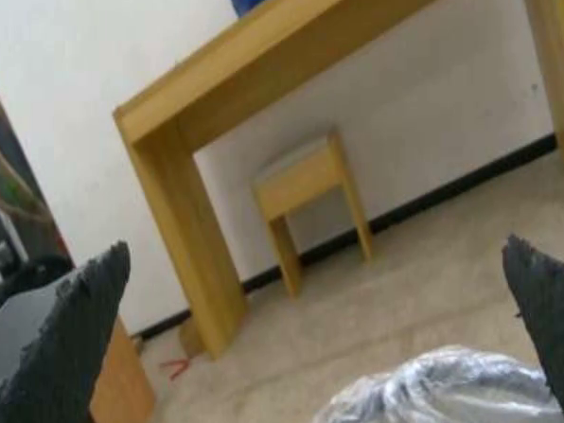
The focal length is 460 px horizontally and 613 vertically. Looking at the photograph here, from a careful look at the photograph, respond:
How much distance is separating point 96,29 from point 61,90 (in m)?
0.288

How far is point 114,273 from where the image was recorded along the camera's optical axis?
4.53 inches

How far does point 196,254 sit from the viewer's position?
172.7 cm

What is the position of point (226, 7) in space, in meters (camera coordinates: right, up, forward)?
(-0.217, 0.596, 1.858)

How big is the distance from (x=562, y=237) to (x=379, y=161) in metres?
0.797

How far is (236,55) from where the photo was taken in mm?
1510

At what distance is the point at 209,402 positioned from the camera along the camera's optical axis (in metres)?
1.434

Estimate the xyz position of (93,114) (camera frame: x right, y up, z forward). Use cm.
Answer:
(-85.0, 32.6, 210.9)

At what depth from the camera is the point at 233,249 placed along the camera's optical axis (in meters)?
2.190

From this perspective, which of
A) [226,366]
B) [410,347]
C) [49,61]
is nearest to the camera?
[410,347]

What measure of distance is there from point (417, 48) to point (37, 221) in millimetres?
1965

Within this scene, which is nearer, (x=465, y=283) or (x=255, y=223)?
(x=465, y=283)

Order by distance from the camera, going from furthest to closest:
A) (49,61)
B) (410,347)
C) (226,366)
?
(49,61), (226,366), (410,347)

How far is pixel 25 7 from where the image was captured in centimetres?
208.2

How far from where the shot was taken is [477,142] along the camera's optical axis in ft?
5.868

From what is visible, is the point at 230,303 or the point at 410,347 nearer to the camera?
the point at 410,347

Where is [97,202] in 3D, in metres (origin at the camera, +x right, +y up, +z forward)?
(-0.872, 0.031, 2.195)

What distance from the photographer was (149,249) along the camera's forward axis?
2171 millimetres

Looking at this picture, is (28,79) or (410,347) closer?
(410,347)

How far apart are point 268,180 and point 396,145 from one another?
0.537m

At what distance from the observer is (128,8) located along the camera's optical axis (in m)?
1.963

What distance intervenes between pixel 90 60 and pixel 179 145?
0.560 metres

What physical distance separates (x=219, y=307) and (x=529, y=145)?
125.2 cm
